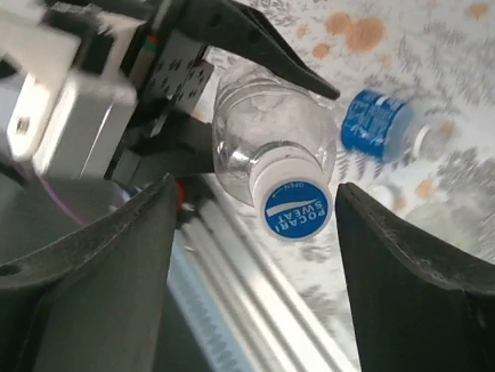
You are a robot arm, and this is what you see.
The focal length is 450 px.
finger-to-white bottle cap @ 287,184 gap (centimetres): 2
